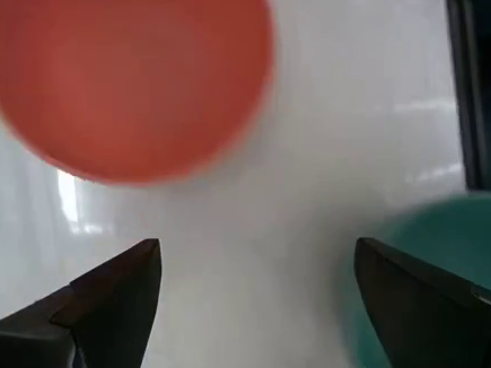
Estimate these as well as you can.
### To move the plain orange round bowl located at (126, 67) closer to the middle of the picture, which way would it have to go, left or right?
right

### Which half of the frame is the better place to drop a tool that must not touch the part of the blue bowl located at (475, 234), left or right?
left

